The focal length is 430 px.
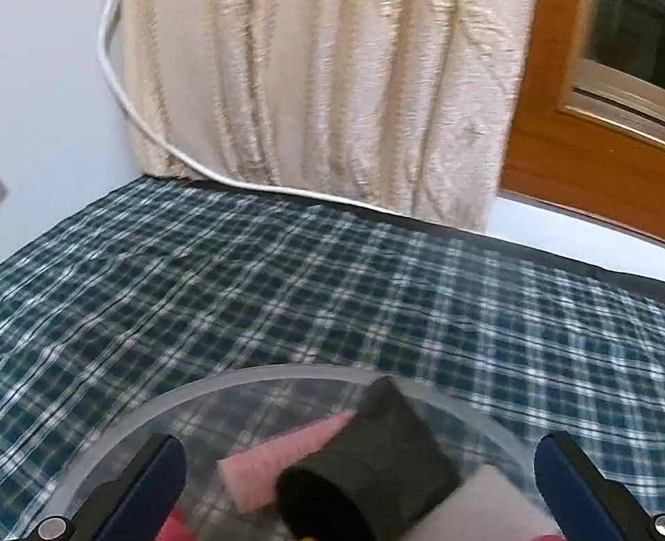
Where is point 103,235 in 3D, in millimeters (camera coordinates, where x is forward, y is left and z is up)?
(380, 227, 39)

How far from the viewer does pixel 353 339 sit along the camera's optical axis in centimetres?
28.3

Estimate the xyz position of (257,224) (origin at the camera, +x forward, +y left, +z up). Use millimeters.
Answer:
(411, 73, 45)

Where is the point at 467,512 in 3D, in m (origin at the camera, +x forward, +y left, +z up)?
(0.141, -0.052, -0.093)

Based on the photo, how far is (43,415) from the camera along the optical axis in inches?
7.69

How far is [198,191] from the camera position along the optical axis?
48.0cm

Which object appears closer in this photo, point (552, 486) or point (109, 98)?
point (552, 486)

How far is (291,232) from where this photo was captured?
40.5 centimetres

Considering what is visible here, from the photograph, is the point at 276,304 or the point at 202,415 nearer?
the point at 202,415

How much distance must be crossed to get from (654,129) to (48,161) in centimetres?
67.1

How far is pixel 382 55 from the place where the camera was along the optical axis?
14.13 inches

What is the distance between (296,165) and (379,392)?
33.1 centimetres

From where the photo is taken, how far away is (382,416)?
0.567 feet

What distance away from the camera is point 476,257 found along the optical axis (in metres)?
0.403

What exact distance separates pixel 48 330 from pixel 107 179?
10.62 inches

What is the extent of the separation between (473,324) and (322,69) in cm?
26.9

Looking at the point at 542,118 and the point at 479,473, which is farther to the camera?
the point at 542,118

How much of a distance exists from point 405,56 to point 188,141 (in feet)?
0.876

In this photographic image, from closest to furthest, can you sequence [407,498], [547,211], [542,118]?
1. [407,498]
2. [542,118]
3. [547,211]

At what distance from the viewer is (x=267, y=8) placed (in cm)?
35.4

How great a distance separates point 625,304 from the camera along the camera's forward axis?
35.4 centimetres

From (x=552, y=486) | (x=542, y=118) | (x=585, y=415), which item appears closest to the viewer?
(x=552, y=486)

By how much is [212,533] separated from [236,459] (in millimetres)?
38
